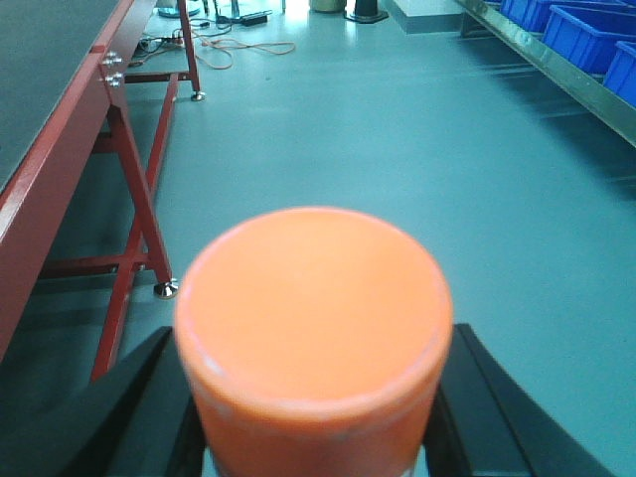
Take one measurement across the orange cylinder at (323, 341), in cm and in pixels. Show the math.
Actual size: about 4.5 cm
Edges: (176, 341), (450, 341)
Apparent size = 450 - 176 = 274 px
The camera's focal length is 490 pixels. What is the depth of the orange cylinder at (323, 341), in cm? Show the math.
Depth = focal length * actual size / apparent size = 490 * 4.5 / 274 = 8.0 cm
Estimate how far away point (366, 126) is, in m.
2.46
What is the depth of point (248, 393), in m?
0.07
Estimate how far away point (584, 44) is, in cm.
182.1
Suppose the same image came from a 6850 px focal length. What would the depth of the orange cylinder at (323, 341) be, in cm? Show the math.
Depth = focal length * actual size / apparent size = 6850 * 4.5 / 274 = 112.5 cm
